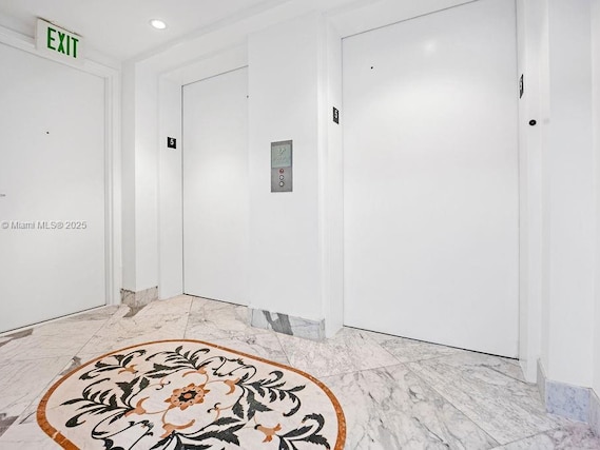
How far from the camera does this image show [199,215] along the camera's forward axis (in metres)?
3.35

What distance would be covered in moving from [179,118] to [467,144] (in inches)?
112

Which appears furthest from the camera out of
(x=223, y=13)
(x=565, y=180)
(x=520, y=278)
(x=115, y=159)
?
(x=115, y=159)

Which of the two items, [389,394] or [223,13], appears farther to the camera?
[223,13]

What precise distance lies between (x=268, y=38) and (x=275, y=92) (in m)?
0.44

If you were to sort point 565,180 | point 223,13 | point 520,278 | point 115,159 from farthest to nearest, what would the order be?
point 115,159, point 223,13, point 520,278, point 565,180

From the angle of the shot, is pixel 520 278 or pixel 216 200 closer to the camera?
pixel 520 278

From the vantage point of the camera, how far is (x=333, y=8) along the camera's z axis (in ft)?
7.35

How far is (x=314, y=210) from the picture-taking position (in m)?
2.29

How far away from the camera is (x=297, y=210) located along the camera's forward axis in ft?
7.73

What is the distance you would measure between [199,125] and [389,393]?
299cm

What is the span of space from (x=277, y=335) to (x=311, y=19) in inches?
92.8

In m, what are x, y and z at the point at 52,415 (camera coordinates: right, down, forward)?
(-1.17, 0.90, 1.42)

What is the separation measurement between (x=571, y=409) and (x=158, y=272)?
10.8 ft

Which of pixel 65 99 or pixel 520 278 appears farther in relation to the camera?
pixel 65 99

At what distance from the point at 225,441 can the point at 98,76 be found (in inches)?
132

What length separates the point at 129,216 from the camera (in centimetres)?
310

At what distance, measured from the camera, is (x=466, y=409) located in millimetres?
1527

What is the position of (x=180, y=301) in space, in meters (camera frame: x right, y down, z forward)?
(-1.26, 0.81, 3.22)

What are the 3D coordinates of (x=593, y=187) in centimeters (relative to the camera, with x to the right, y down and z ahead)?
(126, -16, 141)

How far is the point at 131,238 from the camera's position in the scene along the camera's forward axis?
309 centimetres

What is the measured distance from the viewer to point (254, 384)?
1.72 metres

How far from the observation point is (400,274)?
7.78ft
